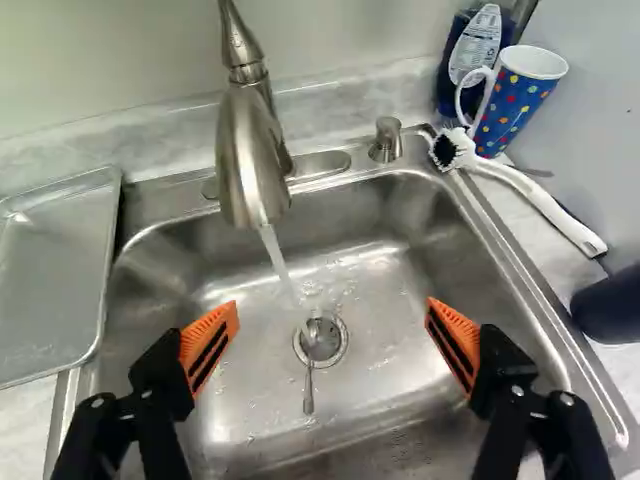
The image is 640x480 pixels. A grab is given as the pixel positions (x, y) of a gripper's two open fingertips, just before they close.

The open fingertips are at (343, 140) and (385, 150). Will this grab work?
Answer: No

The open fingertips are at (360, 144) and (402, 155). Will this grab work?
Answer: No

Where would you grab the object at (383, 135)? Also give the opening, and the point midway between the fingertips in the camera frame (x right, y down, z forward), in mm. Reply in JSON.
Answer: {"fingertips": [[366, 139], [407, 141]], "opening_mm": 70, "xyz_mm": [99, -187, 411]}

